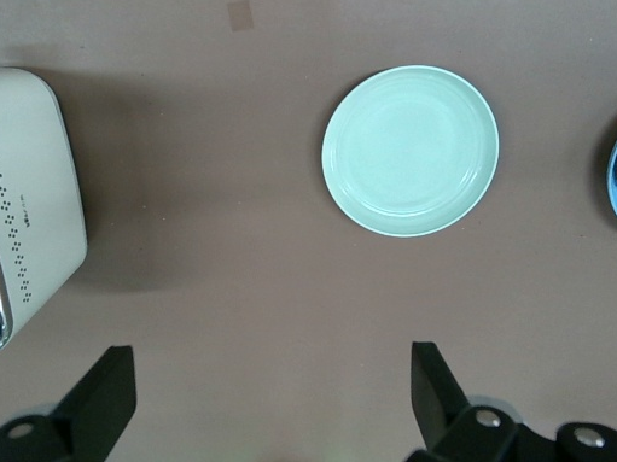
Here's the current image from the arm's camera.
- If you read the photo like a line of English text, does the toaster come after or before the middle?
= before
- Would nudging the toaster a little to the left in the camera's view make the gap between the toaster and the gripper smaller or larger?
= larger
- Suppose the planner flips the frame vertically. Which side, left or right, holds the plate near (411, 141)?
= right
